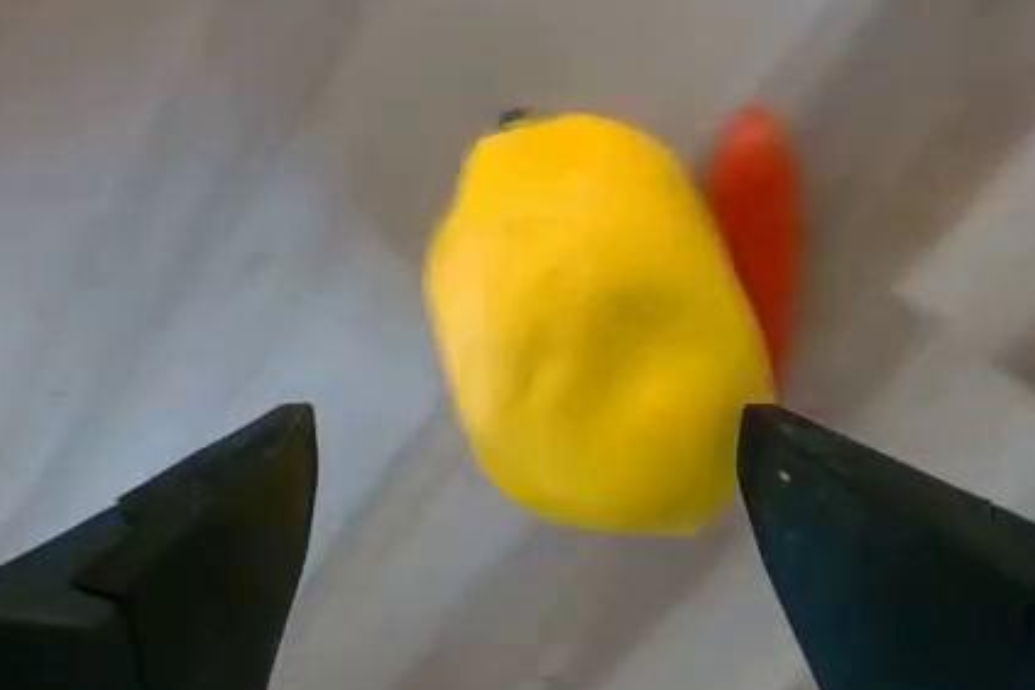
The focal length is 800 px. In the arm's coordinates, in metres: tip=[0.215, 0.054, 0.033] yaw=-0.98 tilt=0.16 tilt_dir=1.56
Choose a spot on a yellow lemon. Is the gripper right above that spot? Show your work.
Yellow lemon: at (595, 326)
Going straight down, the gripper lands at: (538, 443)
Gap right in the picture: about 0.007 m
Gap up in the picture: about 0.017 m
Picture right, in the arm's axes = (cos(yaw), sin(yaw)) = (cos(-0.98), sin(-0.98)) = (0.557, -0.830)
Picture up, in the arm's axes = (-sin(yaw), cos(yaw)) = (0.830, 0.557)
Move = gap right * picture right + gap up * picture up = 0.007 * (0.557, -0.830) + 0.017 * (0.830, 0.557) = (0.018, 0.004) m
Target = tip + move = (0.215, 0.054) + (0.018, 0.004) = (0.233, 0.058) m
Distance to move = sqrt(0.018^2 + 0.004^2) = 0.018 m
Lined up (within 0.02 m)? 0.018 < 0.02, so yes
